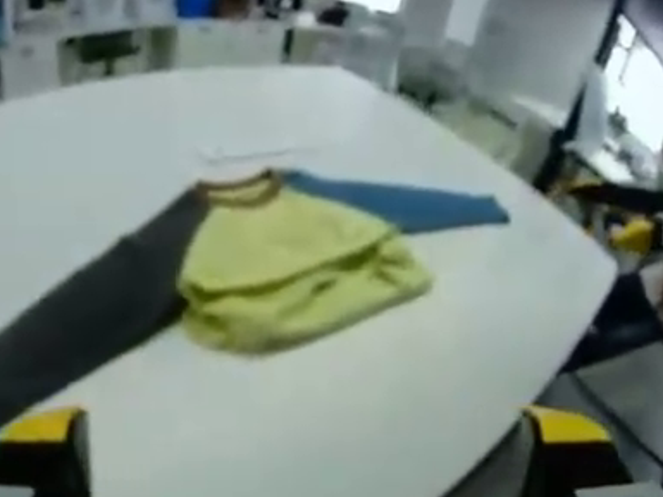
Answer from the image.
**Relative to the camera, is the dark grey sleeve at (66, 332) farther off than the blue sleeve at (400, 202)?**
no

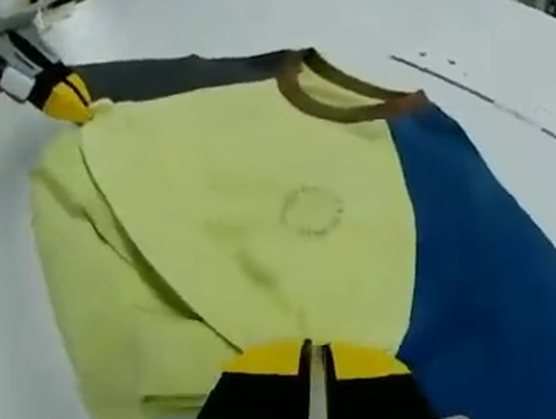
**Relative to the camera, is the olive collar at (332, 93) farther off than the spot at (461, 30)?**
no

